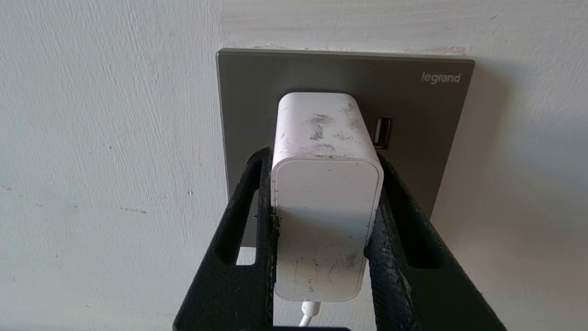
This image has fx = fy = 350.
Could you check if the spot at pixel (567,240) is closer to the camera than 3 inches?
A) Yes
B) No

B

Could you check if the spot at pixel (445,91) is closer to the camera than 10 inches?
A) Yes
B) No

A

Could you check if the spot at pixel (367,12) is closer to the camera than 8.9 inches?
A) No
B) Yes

B

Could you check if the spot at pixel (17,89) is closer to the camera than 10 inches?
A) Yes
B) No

A

